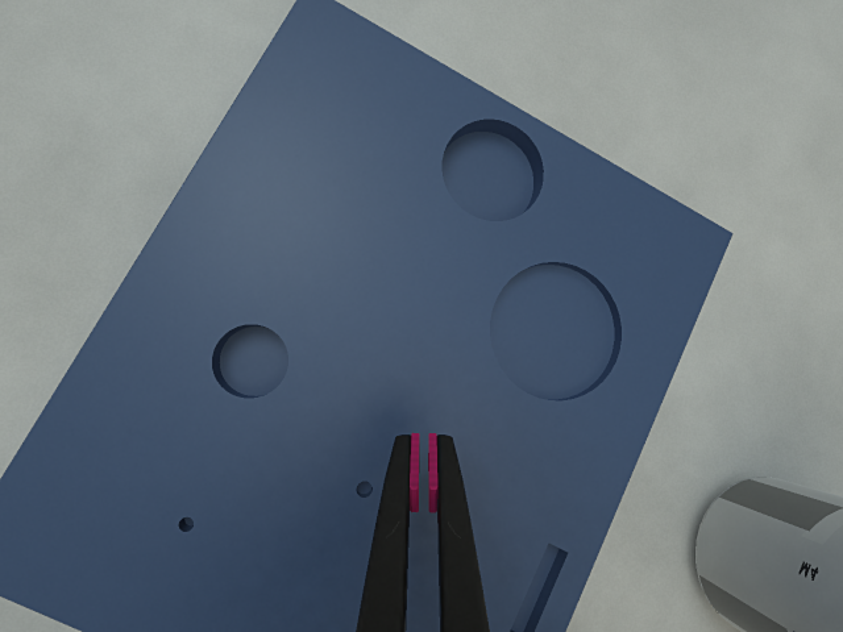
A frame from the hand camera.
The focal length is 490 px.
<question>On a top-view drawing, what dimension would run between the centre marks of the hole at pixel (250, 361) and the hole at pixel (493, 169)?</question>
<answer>3.8 inches</answer>
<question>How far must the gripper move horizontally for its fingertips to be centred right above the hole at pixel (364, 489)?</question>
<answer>0.9 inches</answer>
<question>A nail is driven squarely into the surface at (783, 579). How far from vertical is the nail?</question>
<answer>90 deg</answer>
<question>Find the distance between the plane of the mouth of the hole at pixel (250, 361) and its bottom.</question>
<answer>0.3 inches</answer>
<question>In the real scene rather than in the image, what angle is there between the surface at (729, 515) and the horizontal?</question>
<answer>90 deg</answer>
